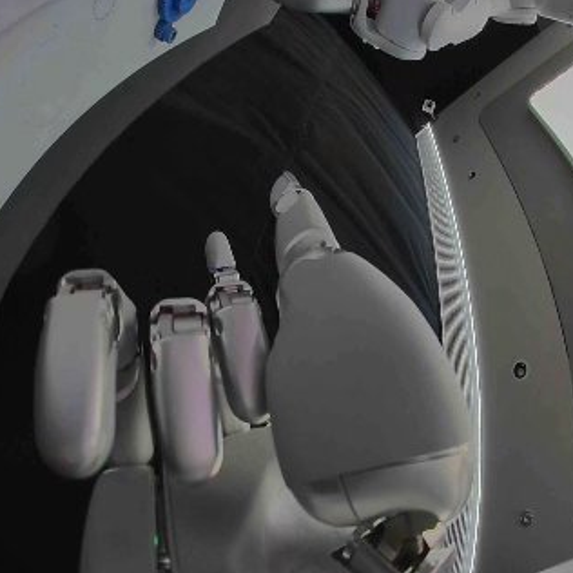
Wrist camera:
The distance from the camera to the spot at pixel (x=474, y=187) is 5 ft.
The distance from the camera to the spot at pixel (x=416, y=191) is 6 ft.
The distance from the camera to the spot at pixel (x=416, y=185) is 6 ft.
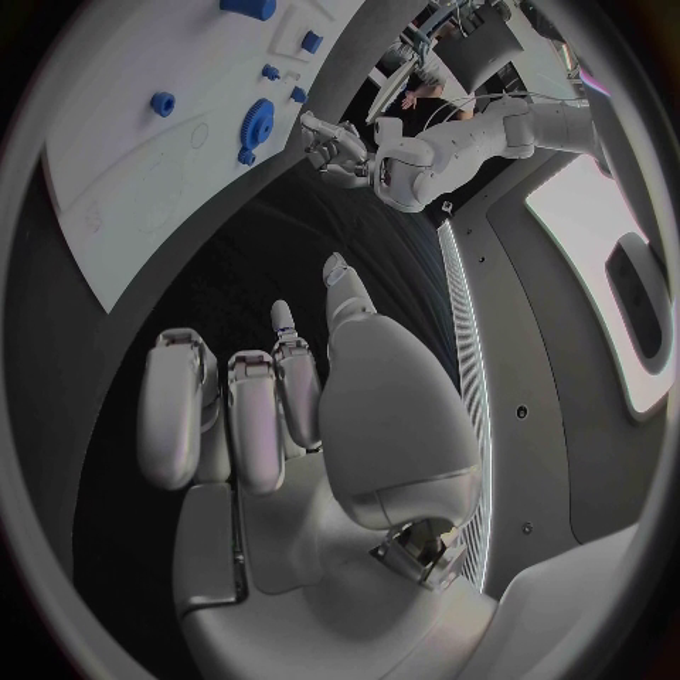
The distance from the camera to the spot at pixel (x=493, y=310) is 4 ft.
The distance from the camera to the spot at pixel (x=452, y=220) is 7 ft.
